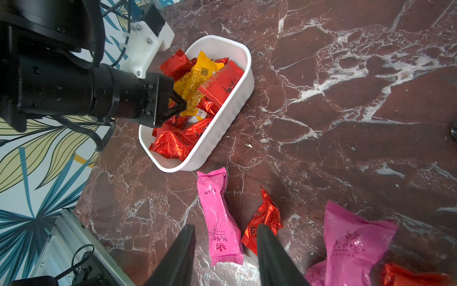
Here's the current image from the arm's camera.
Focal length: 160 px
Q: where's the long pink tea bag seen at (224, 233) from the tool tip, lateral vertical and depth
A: Left by 0.1 cm, then down by 12.3 cm, then forward by 8.6 cm
